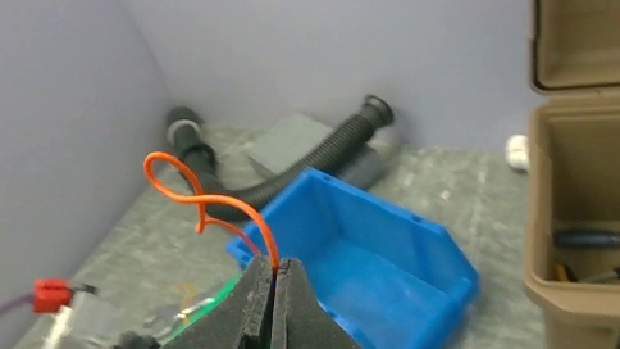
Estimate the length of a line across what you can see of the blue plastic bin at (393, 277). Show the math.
True size ≈ 25.2 cm
Opposite edges: (296, 181), (448, 334)
Size in the image = √((448 − 296)² + (334 − 181)²) = 216 px
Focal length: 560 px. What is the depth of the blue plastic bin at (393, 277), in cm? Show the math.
Distance from the camera = focal length × true size ÷ size in the image = 560 × 25.2 ÷ 216 = 65.3 cm
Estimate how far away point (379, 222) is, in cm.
65.0
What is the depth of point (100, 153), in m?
0.93
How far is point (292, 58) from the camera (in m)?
0.84
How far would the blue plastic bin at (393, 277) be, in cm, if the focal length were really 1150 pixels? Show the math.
Distance from the camera = focal length × true size ÷ size in the image = 1150 × 25.2 ÷ 216 = 134.2 cm
